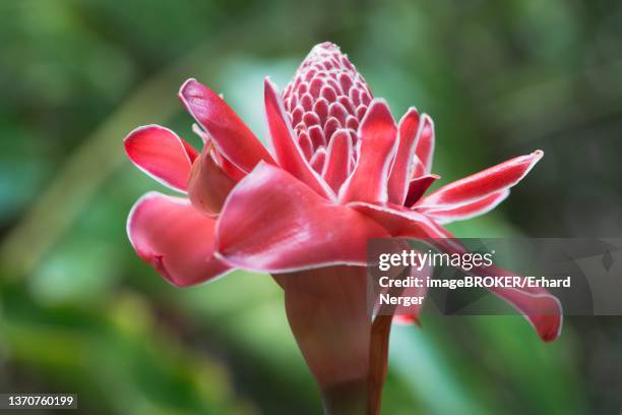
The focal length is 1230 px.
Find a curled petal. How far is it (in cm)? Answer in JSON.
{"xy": [444, 241], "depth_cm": 35.1}
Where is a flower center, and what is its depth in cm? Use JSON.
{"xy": [325, 98], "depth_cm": 41.5}
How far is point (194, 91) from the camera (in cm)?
36.8
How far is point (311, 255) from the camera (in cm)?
32.5
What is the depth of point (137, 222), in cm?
38.2
